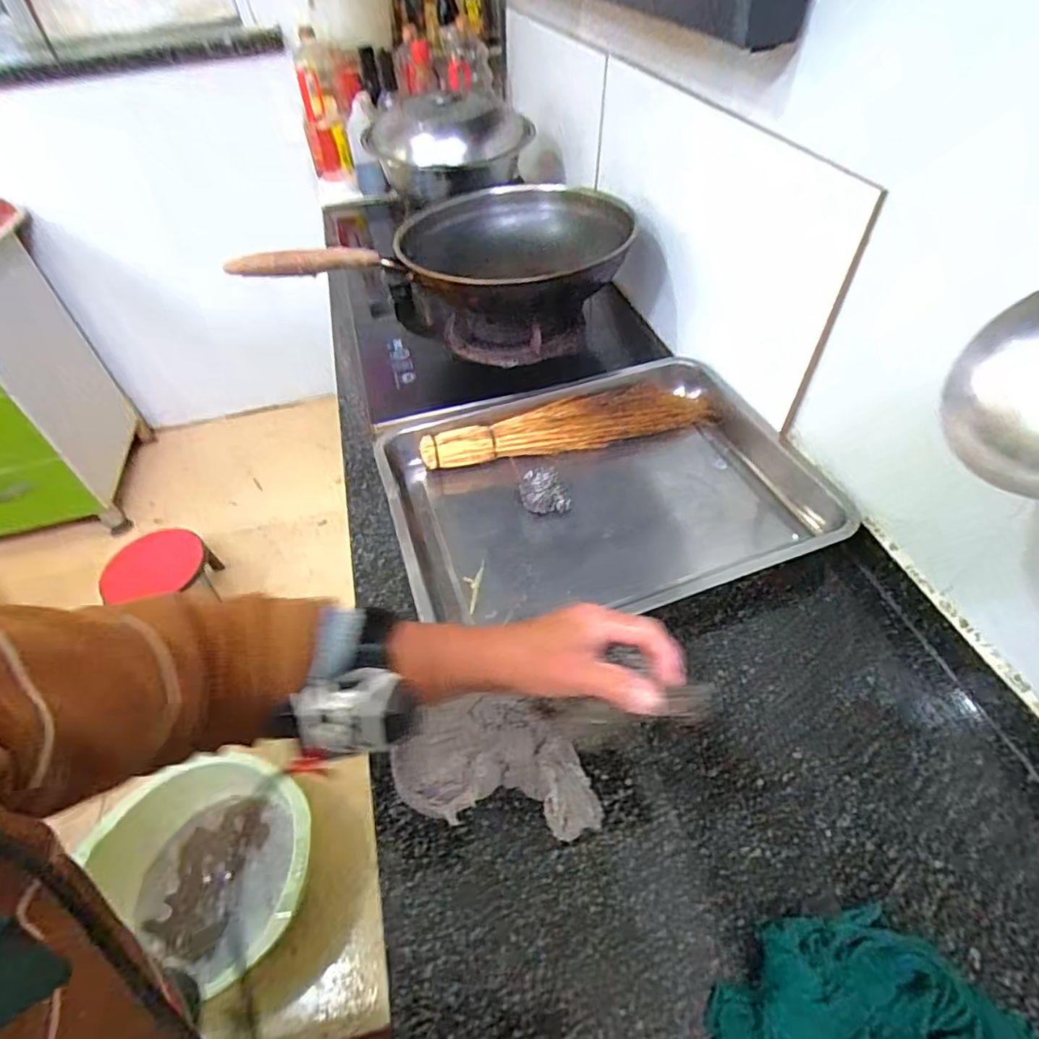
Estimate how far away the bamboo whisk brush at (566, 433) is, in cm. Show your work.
Opposite edges: (419, 453), (709, 399)
True span across the line of sight ≈ 36.7 cm
Span in pixels = sqrt((709 - 419)^2 + (453 - 399)^2) = 295 px
Focal length ≈ 570 px
Depth = focal length * true span / span in pixels = 570 * 36.7 / 295 = 70.9 cm
